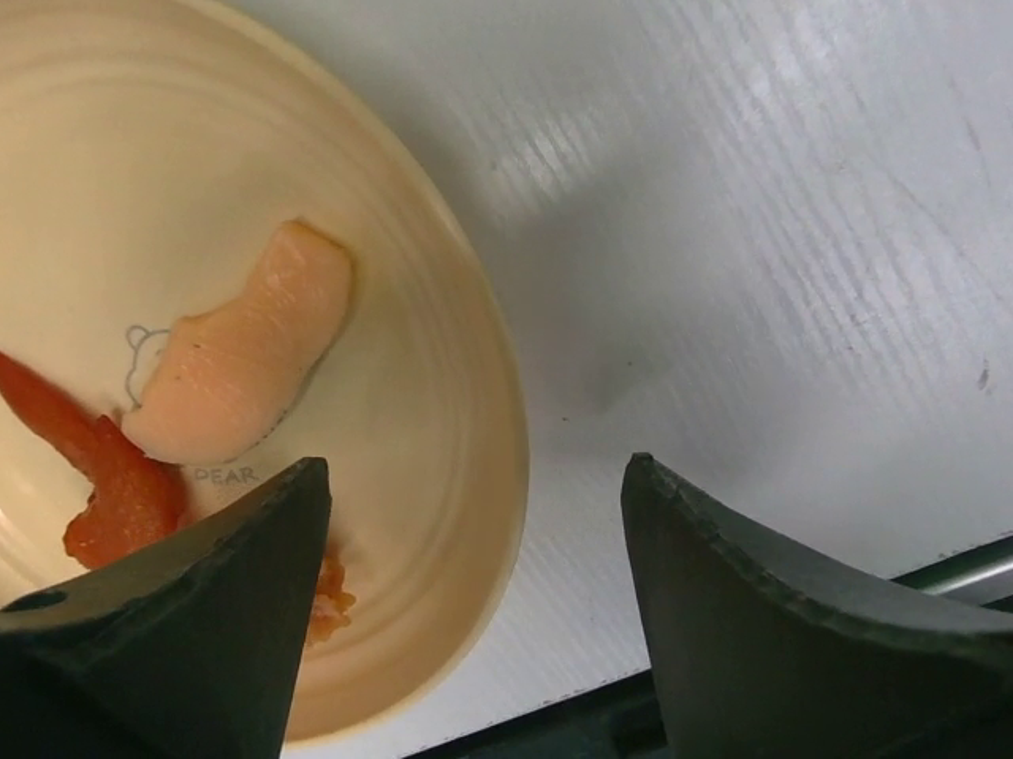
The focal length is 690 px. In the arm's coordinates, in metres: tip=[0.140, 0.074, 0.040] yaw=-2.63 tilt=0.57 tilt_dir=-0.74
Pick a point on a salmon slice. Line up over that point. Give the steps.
Salmon slice: at (241, 354)
Going straight down, the gripper lands at: (492, 434)
Offset right in the picture ≈ -0.059 m
Offset up in the picture ≈ 0.020 m
Picture right, in the arm's axes = (cos(yaw), sin(yaw)) = (cos(-2.63), sin(-2.63)) = (-0.872, -0.490)
Picture up, in the arm's axes = (-sin(yaw), cos(yaw)) = (0.490, -0.872)
Move = offset right × picture right + offset up × picture up = -0.059 × (-0.872, -0.490) + 0.020 × (0.490, -0.872) = (0.061, 0.011) m
Goal = tip + move = (0.140, 0.074) + (0.061, 0.011) = (0.201, 0.085) m
Distance to move = √(0.061² + 0.011²) = 0.062 m
Lined up already (within 0.02 m)? 0.062 ≥ 0.02, so no
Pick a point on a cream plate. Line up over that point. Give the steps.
Cream plate: at (73, 146)
Going straight down, the gripper lands at: (492, 434)
Offset right in the picture ≈ -0.104 m
Offset up in the picture ≈ 0.068 m
Picture right, in the arm's axes = (cos(yaw), sin(yaw)) = (cos(-2.63), sin(-2.63)) = (-0.872, -0.490)
Picture up, in the arm's axes = (-sin(yaw), cos(yaw)) = (0.490, -0.872)
Move = offset right × picture right + offset up × picture up = -0.104 × (-0.872, -0.490) + 0.068 × (0.490, -0.872) = (0.124, -0.008) m
Goal = tip + move = (0.140, 0.074) + (0.124, -0.008) = (0.264, 0.066) m
Distance to move = √(0.124² + (-0.008)²) = 0.124 m
Lined up already (within 0.02 m)? 0.124 ≥ 0.02, so no
